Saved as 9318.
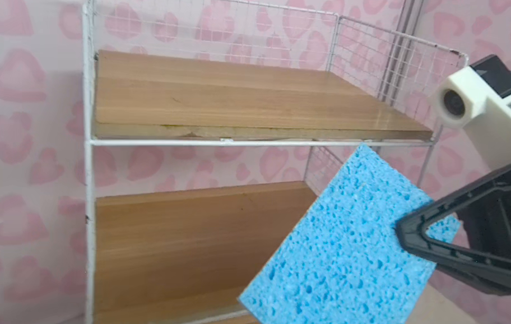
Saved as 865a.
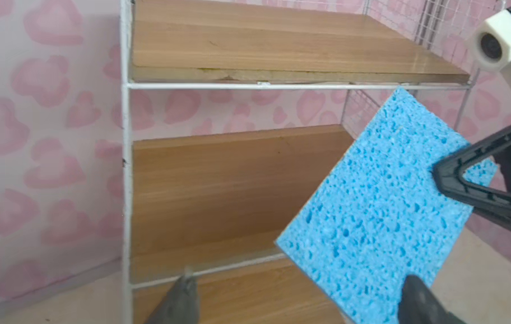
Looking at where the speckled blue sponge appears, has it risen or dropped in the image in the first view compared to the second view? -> dropped
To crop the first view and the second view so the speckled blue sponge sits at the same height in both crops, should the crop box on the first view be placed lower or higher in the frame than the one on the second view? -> lower
